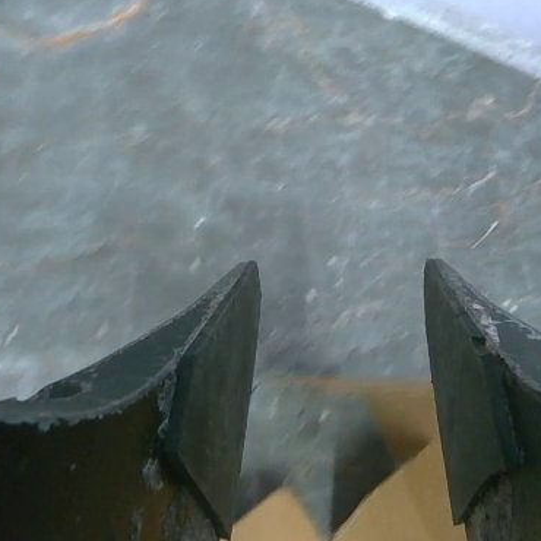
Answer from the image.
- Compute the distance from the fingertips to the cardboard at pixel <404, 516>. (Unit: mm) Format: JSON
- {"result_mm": 254}
